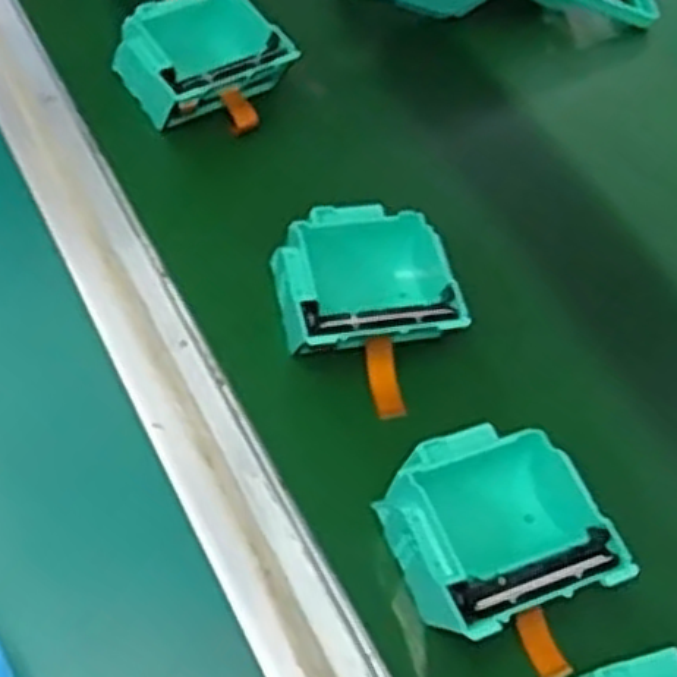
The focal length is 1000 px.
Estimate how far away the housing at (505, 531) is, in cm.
40.1
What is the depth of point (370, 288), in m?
0.44
